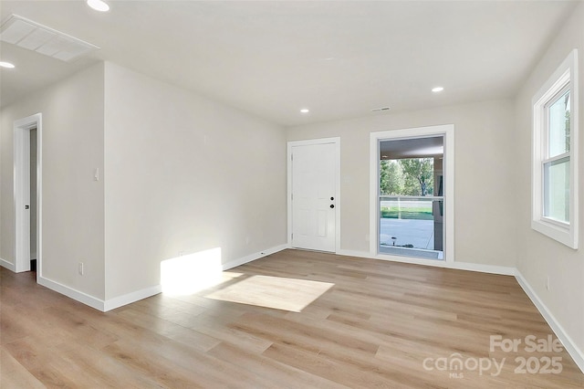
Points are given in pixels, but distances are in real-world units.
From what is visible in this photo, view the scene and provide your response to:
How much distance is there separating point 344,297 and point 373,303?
338 mm

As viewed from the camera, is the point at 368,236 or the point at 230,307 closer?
the point at 230,307

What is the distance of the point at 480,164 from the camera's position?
4.27m

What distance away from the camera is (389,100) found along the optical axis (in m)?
4.12

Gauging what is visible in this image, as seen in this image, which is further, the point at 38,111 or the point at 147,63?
the point at 38,111

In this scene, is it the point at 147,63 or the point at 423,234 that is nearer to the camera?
the point at 147,63

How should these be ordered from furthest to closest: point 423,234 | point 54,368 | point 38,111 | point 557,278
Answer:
point 423,234, point 38,111, point 557,278, point 54,368

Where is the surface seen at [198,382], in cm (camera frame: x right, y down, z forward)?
(-61, 122, 182)

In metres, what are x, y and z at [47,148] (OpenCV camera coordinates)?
(-3.06, -0.58, 3.52)

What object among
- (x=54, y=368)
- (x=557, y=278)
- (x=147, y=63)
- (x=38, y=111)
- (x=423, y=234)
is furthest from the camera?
(x=423, y=234)

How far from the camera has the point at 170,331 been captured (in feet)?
8.07

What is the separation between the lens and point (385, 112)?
477 cm

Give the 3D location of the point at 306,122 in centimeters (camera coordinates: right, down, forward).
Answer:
(28, -142, 558)

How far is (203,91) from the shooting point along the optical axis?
3.77 metres

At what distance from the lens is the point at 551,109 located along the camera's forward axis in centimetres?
283

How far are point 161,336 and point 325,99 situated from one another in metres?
3.51

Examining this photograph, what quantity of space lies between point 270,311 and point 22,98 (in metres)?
4.56

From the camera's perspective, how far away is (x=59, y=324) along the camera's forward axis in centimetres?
259

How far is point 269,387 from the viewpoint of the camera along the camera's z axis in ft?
5.82

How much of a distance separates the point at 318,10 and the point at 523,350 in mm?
3014

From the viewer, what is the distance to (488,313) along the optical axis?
2811mm

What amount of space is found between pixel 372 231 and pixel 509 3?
365 centimetres

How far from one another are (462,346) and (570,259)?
106cm
